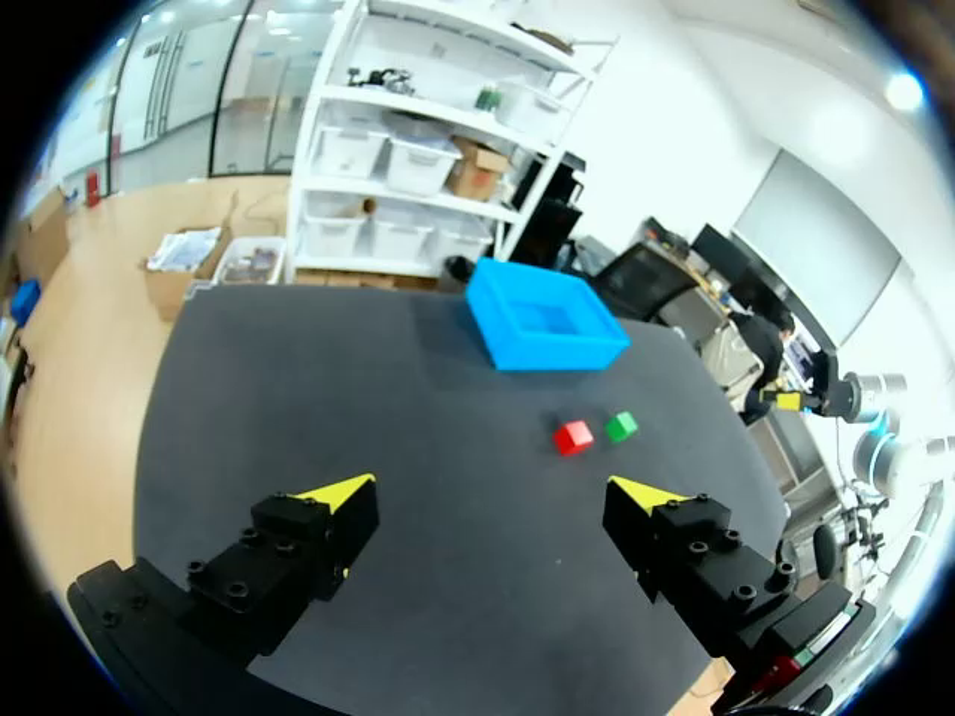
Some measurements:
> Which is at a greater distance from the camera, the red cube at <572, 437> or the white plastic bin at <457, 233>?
the white plastic bin
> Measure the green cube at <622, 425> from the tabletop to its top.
approximately 2.9 cm
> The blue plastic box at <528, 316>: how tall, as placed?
approximately 6.8 cm
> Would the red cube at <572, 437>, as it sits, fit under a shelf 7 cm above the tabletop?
yes
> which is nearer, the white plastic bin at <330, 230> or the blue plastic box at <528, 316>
the blue plastic box
